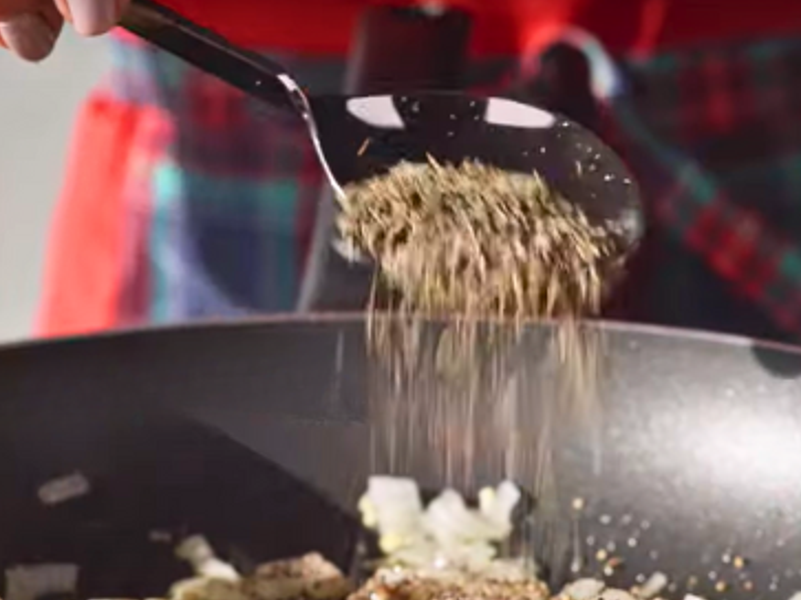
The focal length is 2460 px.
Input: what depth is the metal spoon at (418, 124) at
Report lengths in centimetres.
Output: 63.5
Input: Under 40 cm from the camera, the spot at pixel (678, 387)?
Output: No.
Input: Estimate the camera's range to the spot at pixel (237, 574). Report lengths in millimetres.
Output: 682
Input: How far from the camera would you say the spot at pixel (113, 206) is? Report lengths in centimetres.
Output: 82.6
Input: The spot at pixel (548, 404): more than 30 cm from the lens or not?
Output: Yes.
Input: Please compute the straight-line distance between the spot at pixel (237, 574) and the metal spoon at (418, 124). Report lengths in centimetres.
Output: 13.6
